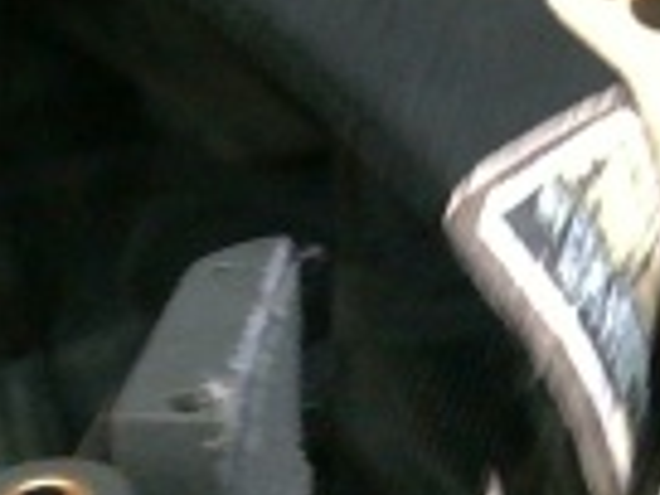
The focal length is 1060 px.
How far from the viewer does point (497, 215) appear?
0.083 metres

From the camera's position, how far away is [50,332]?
196 mm

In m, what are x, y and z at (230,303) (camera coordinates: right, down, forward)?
(-0.008, 0.005, 0.091)

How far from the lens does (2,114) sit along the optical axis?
0.172 meters

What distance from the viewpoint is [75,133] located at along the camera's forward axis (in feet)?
0.586

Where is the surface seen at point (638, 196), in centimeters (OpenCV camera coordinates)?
(2.8, -0.5, 9.5)

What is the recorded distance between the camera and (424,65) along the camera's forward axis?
91 millimetres

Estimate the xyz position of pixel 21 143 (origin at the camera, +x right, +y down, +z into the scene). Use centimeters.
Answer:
(-5.0, -1.7, 17.7)

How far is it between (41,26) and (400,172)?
0.328ft

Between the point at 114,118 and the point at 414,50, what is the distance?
9.6 cm

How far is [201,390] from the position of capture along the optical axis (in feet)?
0.255

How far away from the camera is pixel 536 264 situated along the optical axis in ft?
0.278

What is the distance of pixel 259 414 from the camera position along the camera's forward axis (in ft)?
0.270

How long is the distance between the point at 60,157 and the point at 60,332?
3.5 centimetres

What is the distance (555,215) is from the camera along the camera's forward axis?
0.087 meters

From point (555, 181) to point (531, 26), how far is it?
0.049ft
